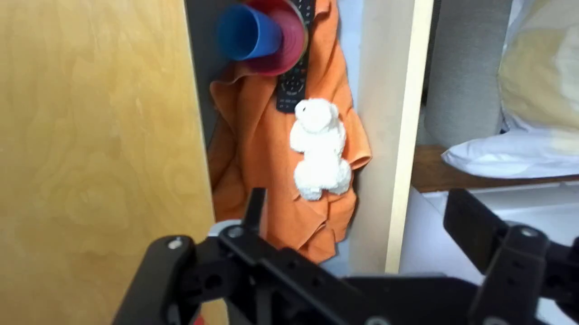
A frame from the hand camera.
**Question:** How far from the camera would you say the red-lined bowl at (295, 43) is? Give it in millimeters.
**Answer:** 562 mm.

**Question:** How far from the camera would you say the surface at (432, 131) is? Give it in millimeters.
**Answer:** 1054 mm.

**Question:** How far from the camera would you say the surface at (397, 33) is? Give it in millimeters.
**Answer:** 472 mm.

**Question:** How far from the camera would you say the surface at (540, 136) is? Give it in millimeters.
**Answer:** 779 mm.

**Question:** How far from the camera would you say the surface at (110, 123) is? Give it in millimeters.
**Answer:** 372 mm.

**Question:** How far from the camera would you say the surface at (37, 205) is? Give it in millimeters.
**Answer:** 392 mm.

